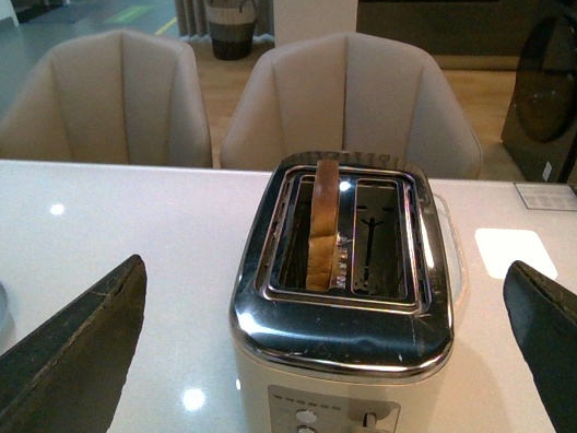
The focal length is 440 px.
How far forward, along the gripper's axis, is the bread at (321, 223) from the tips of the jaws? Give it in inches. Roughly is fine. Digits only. 7
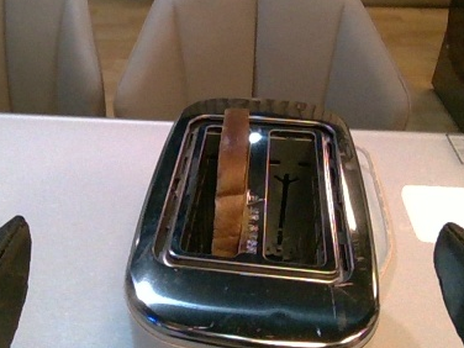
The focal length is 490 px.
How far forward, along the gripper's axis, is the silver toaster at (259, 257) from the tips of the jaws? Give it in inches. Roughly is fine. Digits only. 6
